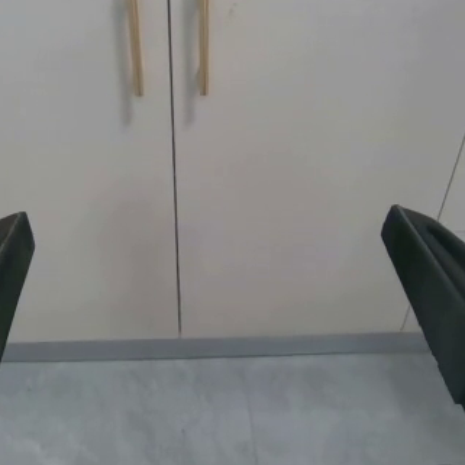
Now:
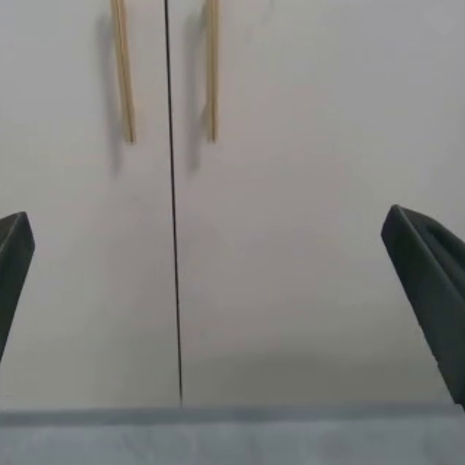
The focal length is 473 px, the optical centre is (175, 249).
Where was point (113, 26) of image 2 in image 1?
[126, 1]
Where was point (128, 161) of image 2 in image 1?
[136, 112]
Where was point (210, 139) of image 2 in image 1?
[203, 94]
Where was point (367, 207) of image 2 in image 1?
[331, 153]
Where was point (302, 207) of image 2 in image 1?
[277, 153]
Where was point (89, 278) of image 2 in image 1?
[102, 216]
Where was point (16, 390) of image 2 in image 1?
[38, 321]
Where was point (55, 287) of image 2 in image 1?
[74, 224]
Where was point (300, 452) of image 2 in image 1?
[283, 381]
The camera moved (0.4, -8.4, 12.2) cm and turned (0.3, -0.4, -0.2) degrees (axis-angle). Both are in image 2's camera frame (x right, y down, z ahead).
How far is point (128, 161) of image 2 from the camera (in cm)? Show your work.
Match in image 1: (136, 112)
Lens distortion: small
Without the rotation = (136, 112) rotated by (-0.3, 0.4, 0.2) degrees = (140, 115)
Shift in y = 115 - 161 = -46 px
Pixels from centre = 115 - 249 = -134 px
Depth = (focal length * move down - pixels from centre * move ahead) / shift = (473 * (-8.4) - (-134) * 12.2) / (-46) = (-3973.2 - (-1634.8)) / (-46) = -2338.4 / (-46) = 50.8 cm
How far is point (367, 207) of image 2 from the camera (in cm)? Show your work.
Match in image 1: (331, 153)
Lens distortion: small
Without the rotation = (331, 153) rotated by (-0.3, 0.4, 0.2) degrees = (335, 156)
Shift in y = 156 - 207 = -51 px
Pixels from centre = 156 - 249 = -93 px
Depth = (focal length * move down - pixels from centre * move ahead) / shift = (473 * (-8.4) - (-93) * 12.2) / (-51) = (-3973.2 - (-1134.6)) / (-51) = -2838.6 / (-51) = 55.7 cm
